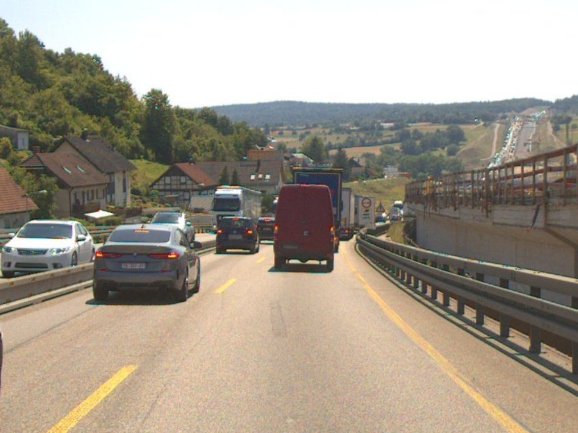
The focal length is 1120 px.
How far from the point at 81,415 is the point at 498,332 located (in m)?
8.97

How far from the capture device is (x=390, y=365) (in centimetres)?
1232

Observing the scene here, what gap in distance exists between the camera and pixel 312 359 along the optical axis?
1283 centimetres

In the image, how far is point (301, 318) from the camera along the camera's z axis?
18.1 meters

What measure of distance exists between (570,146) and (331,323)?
1831cm

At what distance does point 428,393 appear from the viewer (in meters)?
10.3

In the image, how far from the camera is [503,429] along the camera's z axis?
860cm

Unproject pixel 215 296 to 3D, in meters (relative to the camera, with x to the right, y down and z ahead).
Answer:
(-1.52, 1.58, 23.20)

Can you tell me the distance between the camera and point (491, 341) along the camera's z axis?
1525cm

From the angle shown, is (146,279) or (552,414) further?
(146,279)

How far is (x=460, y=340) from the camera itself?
1519 cm

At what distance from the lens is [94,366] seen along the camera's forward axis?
464 inches

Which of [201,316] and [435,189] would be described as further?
[435,189]

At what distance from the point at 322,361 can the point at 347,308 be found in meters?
8.02

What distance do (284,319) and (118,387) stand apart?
7.51 m

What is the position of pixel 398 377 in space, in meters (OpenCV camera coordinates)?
(1.11, 1.55, 11.38)

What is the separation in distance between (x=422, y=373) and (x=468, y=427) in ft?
9.97

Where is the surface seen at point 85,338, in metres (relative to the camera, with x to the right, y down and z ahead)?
(-2.63, 1.52, 14.52)

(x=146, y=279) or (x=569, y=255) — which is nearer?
(x=146, y=279)

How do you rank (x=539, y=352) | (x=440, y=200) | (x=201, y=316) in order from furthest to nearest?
(x=440, y=200) > (x=201, y=316) > (x=539, y=352)

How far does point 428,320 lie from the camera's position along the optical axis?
18187 mm

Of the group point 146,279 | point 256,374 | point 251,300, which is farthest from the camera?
point 251,300

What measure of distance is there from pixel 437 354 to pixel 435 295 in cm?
1072
